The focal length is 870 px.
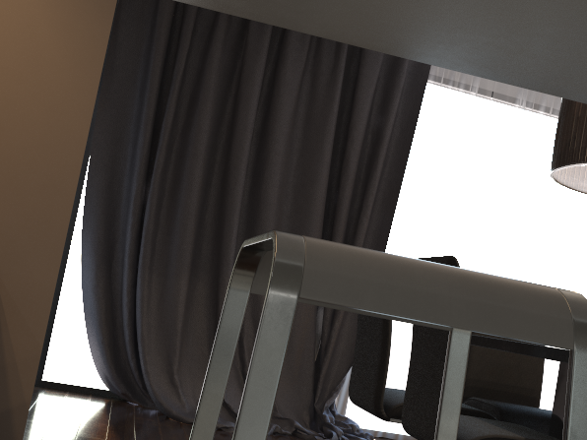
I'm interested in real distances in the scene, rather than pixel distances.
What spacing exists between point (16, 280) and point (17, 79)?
81 centimetres

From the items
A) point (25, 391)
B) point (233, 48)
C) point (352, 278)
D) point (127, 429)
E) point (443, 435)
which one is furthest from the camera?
point (233, 48)

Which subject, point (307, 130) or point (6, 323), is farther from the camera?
point (307, 130)

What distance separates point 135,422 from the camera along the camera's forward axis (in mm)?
4524

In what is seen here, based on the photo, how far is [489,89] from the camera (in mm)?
6049

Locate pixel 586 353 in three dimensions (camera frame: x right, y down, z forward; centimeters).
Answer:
(30, 13, 87)

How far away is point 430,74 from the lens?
5945mm

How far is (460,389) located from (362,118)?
443cm

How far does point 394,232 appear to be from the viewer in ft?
19.0

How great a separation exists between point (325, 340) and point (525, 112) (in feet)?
7.23

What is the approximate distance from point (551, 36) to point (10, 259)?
312cm

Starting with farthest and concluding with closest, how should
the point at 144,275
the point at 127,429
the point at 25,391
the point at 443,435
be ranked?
1. the point at 144,275
2. the point at 127,429
3. the point at 25,391
4. the point at 443,435

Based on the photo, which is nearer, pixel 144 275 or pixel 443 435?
pixel 443 435

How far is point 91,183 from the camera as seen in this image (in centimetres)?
514

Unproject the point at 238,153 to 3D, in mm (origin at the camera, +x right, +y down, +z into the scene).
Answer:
(-328, -403, 5236)

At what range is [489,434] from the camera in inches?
96.2

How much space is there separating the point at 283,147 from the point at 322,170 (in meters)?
0.29

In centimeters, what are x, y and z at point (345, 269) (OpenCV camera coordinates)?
(5, 5, 84)

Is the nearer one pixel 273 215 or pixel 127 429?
pixel 127 429

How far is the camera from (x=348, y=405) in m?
5.66

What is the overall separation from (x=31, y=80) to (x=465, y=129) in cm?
334

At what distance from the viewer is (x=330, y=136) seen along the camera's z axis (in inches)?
215

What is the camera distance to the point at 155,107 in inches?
205
